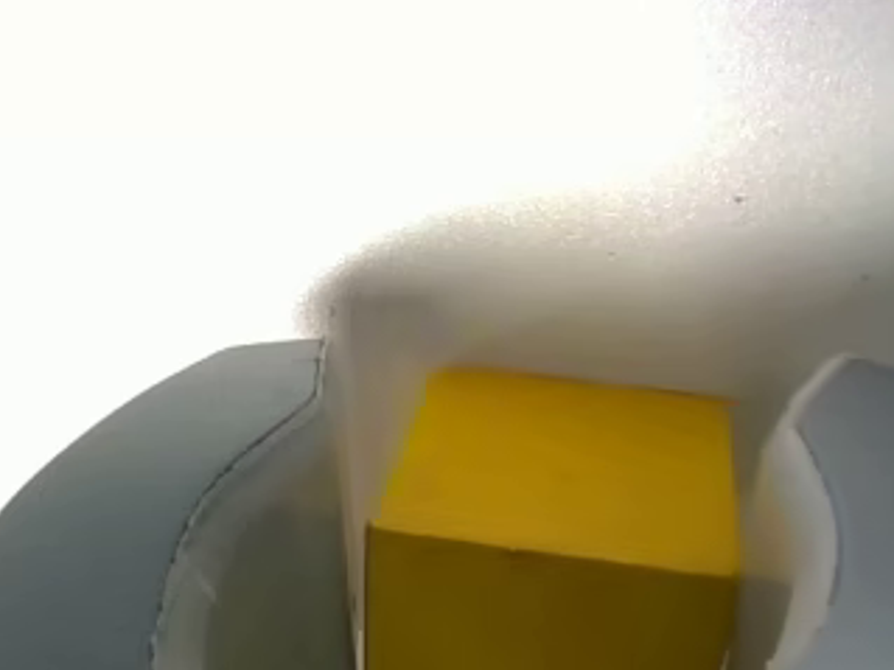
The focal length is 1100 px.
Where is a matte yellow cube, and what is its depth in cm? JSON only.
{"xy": [553, 570], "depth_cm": 11.4}
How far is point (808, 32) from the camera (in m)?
0.119
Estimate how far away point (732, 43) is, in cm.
12.2
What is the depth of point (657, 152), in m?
0.130
